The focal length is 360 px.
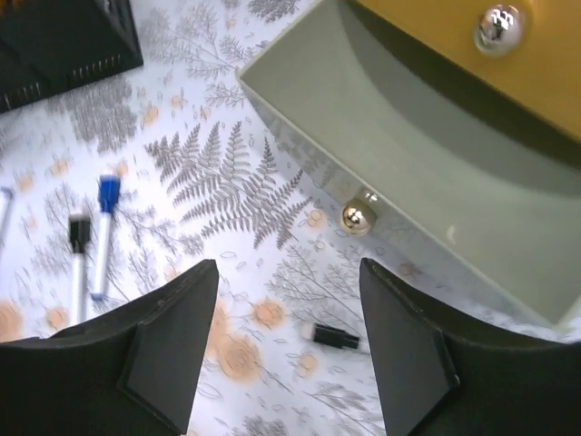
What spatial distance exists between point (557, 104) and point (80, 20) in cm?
33.6

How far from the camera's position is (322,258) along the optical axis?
0.273 m

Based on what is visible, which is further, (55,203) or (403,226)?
(55,203)

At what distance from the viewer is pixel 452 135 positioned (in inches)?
10.34

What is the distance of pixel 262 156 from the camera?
0.302 m

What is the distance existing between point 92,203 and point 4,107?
0.466 ft

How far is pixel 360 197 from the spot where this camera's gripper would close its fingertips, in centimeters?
8.8

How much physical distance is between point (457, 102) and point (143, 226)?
0.268m

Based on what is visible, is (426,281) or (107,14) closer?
(426,281)

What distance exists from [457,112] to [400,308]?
0.728ft

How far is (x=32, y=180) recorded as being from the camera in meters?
0.324

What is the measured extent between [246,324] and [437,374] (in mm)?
211

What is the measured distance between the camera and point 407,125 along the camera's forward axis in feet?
0.895

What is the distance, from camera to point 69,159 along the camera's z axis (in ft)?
1.068

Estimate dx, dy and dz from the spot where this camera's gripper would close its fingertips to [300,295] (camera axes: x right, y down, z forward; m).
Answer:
(0.009, 0.036, 0.119)

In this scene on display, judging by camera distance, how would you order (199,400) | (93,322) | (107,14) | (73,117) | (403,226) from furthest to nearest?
(73,117) > (107,14) > (199,400) > (403,226) > (93,322)

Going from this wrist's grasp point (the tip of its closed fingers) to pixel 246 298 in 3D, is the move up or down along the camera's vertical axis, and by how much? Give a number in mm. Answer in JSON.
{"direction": "down", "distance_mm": 39}

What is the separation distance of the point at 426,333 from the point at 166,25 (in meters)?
0.387

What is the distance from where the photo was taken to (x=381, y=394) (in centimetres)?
11.6

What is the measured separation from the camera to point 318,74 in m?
0.242

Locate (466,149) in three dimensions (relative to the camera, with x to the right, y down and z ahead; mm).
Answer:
(127, -53, 257)

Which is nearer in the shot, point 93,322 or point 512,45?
point 93,322

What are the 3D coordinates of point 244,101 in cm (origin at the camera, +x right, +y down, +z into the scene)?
(-4.1, -10.8, 32.0)

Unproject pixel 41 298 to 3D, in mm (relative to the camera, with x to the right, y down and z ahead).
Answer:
(-207, 63, 292)

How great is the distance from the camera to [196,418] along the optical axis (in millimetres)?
254

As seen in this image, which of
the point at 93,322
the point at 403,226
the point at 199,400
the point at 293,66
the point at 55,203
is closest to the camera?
the point at 93,322

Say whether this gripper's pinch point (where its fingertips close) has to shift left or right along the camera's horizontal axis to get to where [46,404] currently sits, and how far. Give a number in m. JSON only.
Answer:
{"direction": "left", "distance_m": 0.035}
